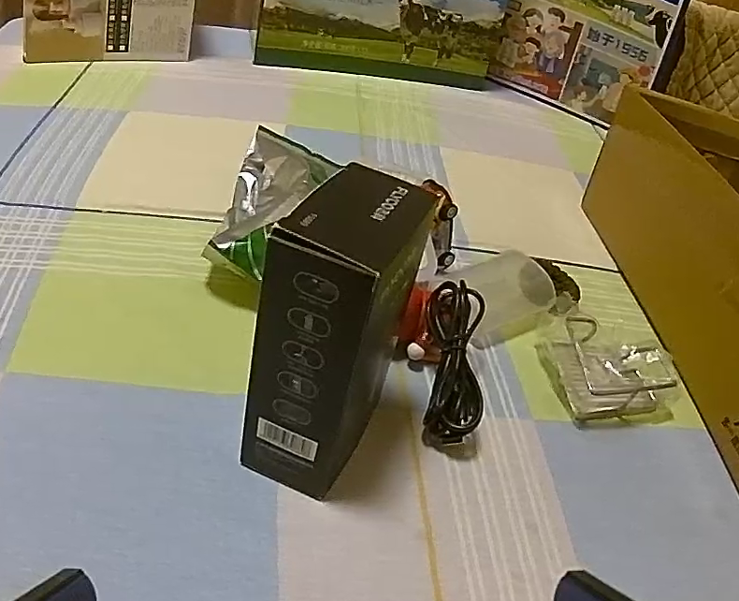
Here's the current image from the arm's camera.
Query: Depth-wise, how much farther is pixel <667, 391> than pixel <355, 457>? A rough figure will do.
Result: 0.10 meters.
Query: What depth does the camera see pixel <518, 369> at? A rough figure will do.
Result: 0.43 meters.
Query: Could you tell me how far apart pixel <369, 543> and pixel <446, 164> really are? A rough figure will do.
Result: 0.41 meters.
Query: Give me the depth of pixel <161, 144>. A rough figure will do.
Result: 0.56 meters.
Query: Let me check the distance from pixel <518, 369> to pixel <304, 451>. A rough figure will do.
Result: 0.18 meters.
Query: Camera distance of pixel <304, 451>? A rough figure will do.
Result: 0.30 meters.
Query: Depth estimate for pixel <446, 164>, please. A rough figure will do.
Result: 0.63 meters.
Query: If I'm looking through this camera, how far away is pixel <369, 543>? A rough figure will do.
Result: 0.30 meters.
